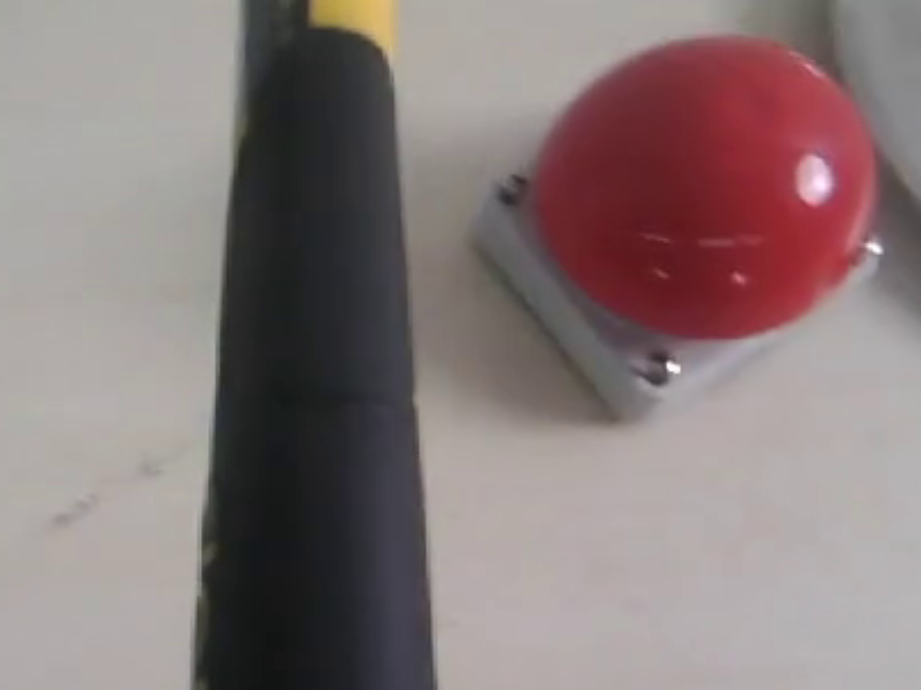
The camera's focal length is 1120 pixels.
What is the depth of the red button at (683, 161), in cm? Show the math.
Real size ≈ 8.3 cm
Opposite edges: (600, 78), (819, 297)
Apparent size = √((819 − 600)² + (297 − 78)²) = 310 px
Depth = focal length × real size / apparent size = 1120 × 8.3 / 310 = 30.0 cm
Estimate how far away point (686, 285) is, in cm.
29.9
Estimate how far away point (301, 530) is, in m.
0.098
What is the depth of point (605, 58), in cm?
38.8
